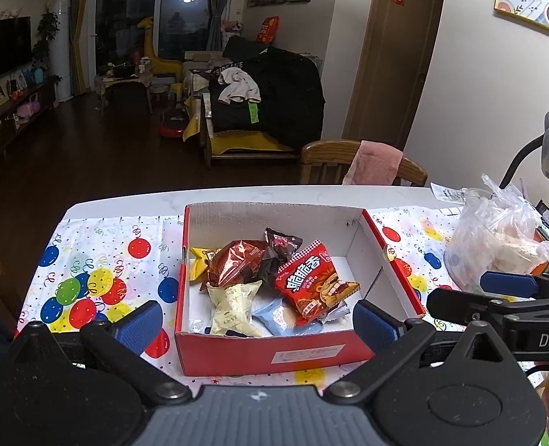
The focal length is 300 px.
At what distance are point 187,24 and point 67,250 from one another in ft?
15.07

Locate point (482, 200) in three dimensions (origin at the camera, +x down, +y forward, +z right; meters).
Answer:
(-0.050, 0.511, 0.439)

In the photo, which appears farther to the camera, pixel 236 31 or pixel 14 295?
pixel 236 31

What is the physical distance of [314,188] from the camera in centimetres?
70.5

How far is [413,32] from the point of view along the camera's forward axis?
6.310ft

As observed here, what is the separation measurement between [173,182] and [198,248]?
1610mm

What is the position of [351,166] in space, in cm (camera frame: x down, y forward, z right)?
(-19.1, 96.5, 26.0)

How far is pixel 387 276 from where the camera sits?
0.39m

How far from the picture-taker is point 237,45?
3.51 m

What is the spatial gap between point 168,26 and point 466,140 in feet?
14.54

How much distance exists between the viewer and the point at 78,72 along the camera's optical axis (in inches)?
130.08

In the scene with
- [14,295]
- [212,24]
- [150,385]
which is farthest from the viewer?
[212,24]

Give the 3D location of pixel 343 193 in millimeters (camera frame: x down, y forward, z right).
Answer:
(-71, 704, 167)

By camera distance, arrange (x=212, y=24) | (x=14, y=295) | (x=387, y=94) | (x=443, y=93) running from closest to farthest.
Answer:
(x=14, y=295), (x=443, y=93), (x=387, y=94), (x=212, y=24)

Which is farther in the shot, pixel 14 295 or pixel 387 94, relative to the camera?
pixel 387 94

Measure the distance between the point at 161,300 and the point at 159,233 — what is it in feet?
0.50

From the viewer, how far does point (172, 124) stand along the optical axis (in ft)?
8.21

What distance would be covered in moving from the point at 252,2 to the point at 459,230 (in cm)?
411.2

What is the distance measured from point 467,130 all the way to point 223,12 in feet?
13.87

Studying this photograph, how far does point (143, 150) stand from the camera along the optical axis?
2.26m

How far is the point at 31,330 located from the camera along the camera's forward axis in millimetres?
66

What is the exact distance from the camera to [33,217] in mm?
1445

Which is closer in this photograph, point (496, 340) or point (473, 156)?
point (496, 340)
